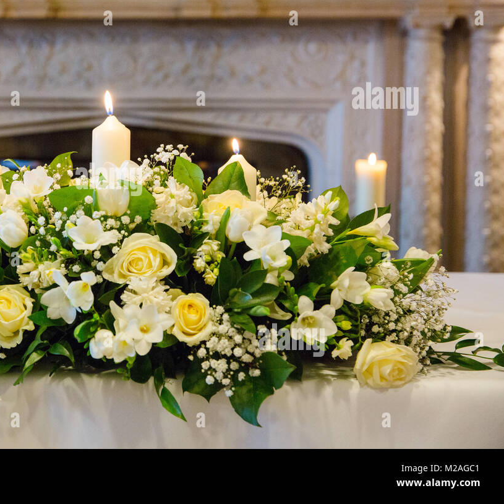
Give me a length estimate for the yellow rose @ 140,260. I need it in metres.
Around 0.081 m long.
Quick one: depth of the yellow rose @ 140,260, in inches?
It's 45.7 in away.
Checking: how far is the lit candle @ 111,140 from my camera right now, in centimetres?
Roughly 127.8 cm.
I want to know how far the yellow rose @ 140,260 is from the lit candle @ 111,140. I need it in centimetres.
Roughly 18.5 cm.
